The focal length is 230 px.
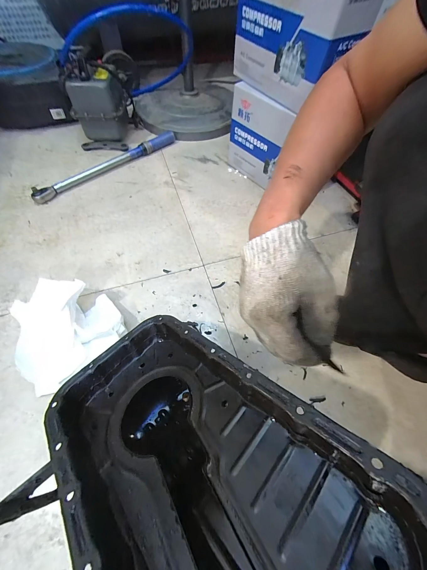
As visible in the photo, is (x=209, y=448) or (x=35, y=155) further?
(x=35, y=155)

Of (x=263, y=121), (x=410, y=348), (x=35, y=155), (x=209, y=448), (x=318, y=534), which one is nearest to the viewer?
(x=318, y=534)

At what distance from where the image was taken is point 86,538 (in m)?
0.184

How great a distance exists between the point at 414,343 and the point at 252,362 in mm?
269

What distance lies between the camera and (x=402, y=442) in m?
0.397

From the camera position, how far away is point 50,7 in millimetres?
827

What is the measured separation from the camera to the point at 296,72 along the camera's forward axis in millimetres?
487

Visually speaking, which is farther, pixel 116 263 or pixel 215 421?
pixel 116 263

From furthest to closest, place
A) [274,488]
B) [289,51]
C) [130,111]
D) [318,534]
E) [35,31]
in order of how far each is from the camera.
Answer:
[35,31], [130,111], [289,51], [274,488], [318,534]

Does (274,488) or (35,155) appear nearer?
(274,488)

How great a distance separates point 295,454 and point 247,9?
0.820m

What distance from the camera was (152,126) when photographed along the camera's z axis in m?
0.857

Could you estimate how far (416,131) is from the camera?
0.621 feet

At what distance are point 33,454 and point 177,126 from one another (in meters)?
0.978

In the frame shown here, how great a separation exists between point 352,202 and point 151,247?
62.3 centimetres

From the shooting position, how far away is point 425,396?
1.440ft

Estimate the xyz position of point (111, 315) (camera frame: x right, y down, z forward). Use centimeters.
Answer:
(-21.3, 6.5, 47.8)

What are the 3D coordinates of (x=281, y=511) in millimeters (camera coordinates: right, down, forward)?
(55, 184, 187)

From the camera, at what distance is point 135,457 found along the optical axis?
256 millimetres

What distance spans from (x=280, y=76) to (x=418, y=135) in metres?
0.474

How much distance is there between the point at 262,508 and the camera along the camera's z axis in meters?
0.191

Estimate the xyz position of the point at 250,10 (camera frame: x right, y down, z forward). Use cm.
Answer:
(8.1, -60.3, 50.3)

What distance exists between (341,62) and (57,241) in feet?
2.165
